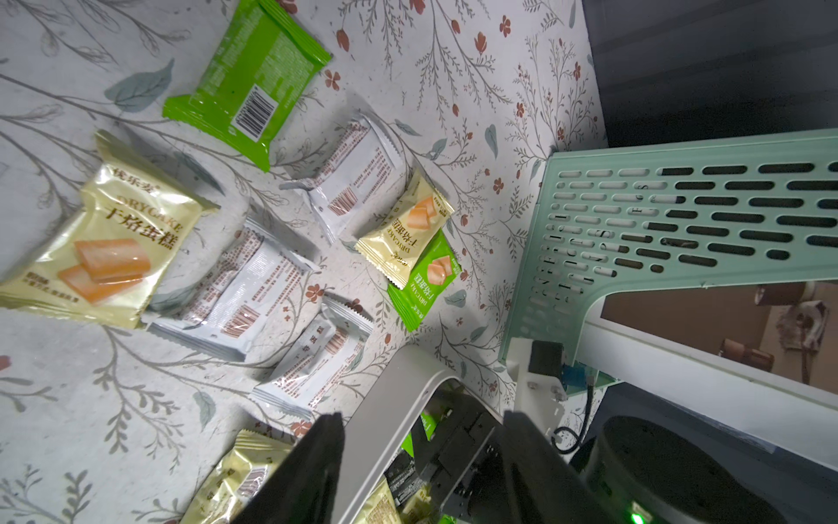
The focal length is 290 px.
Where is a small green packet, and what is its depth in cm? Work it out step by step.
Pixel: (434, 271)
Opposite edges: (397, 312), (452, 252)
Span in the image = sqrt((452 - 397)**2 + (312 - 252)**2) = 81 px
Physical span ~ 7.5 cm
Depth = focal length * physical span / span in the image = 290 * 7.5 / 81 = 26.9 cm
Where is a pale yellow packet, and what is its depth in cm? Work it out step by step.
Pixel: (394, 246)
Opposite edges: (378, 268), (439, 192)
Span in the image = sqrt((439 - 378)**2 + (268 - 192)**2) = 97 px
Physical span ~ 8.1 cm
Depth = focal length * physical span / span in the image = 290 * 8.1 / 97 = 24.2 cm
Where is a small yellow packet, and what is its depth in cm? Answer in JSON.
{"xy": [248, 464], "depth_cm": 19.5}
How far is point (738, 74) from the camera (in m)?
0.345
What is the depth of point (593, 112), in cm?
42.1
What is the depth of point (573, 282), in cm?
32.8
